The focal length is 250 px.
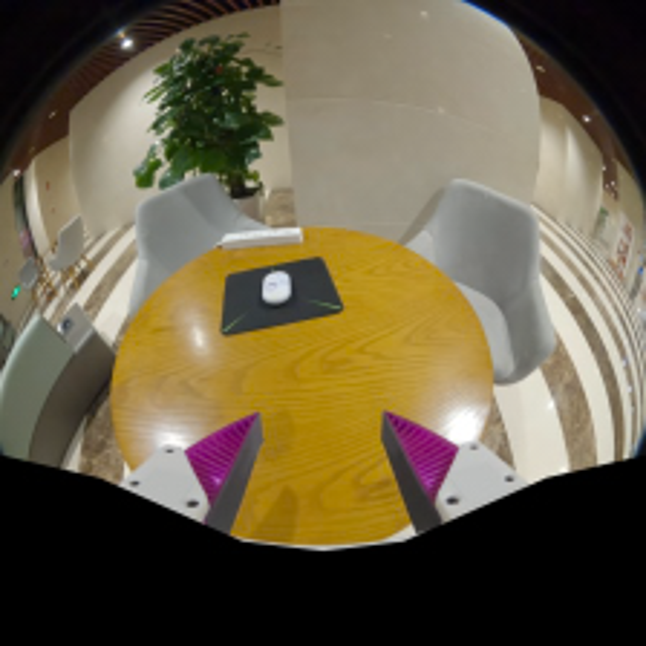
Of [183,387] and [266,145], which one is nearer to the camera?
[183,387]

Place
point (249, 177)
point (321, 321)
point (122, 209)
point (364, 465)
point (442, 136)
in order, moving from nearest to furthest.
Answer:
point (364, 465) → point (321, 321) → point (442, 136) → point (249, 177) → point (122, 209)

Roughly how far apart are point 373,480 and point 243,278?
0.50 metres

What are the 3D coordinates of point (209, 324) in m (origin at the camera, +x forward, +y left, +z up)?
(0.483, 0.235, -0.005)

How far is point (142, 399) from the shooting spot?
35.9 centimetres

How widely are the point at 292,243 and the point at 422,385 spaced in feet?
1.65

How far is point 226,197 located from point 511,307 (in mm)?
1480

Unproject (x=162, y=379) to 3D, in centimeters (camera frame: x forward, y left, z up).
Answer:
(39.2, 29.9, -10.6)

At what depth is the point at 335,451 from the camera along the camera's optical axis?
31.4cm

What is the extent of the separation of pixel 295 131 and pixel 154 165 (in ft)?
3.97

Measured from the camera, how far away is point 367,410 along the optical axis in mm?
353

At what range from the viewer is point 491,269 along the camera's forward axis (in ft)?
3.12

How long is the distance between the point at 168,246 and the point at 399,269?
1.08 m

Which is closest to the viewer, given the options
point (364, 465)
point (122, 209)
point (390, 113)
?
point (364, 465)

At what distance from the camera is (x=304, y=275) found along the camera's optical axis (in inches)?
22.65

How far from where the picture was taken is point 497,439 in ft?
3.34

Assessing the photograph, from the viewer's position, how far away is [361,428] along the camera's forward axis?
13.23 inches

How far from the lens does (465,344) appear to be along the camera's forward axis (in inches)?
16.68

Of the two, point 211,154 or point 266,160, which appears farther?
point 266,160

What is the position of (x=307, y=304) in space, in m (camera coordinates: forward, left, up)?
(0.508, 0.033, 0.036)

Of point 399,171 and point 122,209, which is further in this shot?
point 122,209

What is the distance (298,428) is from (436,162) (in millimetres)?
1197

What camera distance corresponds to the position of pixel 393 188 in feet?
3.33
